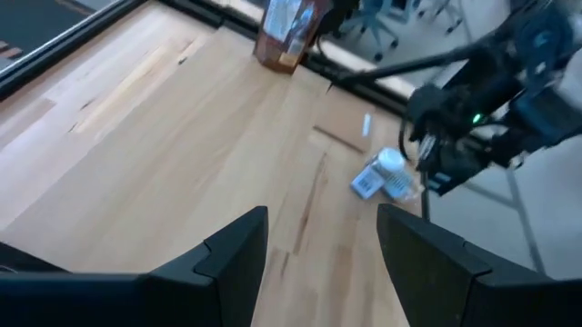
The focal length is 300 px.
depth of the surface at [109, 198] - 26 centimetres
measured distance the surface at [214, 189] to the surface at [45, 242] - 14 centimetres
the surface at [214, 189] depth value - 30 centimetres
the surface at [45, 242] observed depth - 23 centimetres
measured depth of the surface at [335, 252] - 48 centimetres
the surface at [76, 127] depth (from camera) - 44 centimetres
